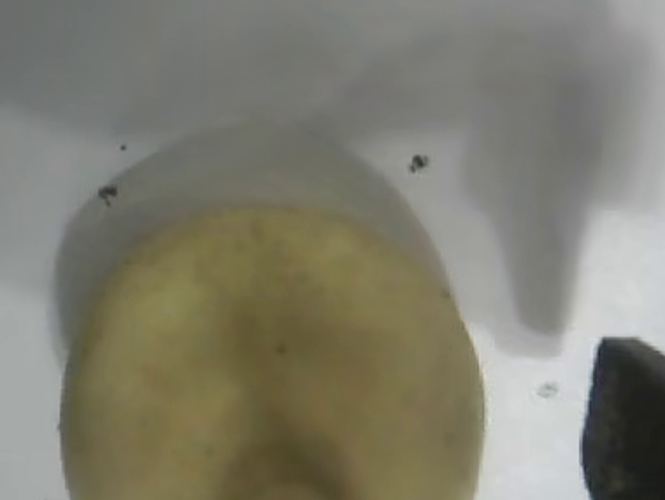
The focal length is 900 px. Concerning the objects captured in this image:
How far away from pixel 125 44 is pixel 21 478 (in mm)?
73

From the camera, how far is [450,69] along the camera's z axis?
125mm

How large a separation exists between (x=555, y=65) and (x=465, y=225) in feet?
0.085

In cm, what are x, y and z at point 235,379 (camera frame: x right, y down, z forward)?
(-1.2, 1.6, 11.3)

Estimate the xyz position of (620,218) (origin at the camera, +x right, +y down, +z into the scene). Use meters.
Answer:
(0.041, -0.005, 0.133)

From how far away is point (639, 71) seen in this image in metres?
0.126

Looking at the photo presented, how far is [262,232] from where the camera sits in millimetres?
116

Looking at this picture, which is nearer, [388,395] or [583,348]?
[388,395]

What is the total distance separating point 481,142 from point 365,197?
0.71 inches

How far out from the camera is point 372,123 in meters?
0.127

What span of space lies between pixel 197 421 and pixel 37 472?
0.047 m

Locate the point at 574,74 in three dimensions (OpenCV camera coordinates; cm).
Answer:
(3.4, -2.4, 12.6)

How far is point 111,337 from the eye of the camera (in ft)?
0.383

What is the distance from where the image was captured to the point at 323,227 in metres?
0.117

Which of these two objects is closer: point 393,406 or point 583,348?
point 393,406

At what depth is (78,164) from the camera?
128 millimetres

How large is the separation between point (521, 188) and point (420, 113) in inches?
0.73

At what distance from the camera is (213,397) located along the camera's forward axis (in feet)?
0.372

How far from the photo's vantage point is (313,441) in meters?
0.110
